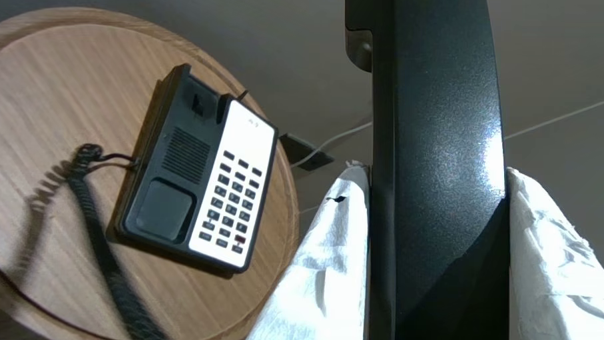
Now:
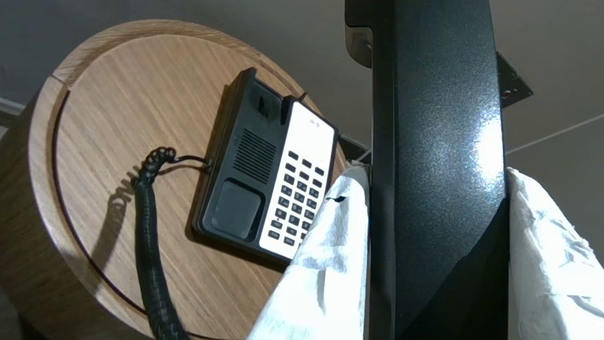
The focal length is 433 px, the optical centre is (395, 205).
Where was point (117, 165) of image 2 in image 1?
[29, 162]
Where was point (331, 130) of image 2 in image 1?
[272, 130]
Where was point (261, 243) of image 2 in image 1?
[191, 245]
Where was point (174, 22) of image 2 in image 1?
[102, 11]
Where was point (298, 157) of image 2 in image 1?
[234, 157]
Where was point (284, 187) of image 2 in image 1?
[217, 188]
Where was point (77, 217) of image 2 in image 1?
out of view
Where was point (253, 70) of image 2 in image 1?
[187, 66]
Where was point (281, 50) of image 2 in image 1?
[222, 46]
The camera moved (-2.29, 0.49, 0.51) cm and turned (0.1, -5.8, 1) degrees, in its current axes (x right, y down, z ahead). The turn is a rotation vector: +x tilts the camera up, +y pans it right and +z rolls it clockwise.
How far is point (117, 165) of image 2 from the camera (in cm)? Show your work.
In image 1: (29, 162)
Lens distortion: too large to triangulate
Depth ~ 40.1 cm
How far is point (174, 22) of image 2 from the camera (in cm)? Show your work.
In image 1: (102, 11)
Lens distortion: too large to triangulate
Depth ~ 50.2 cm
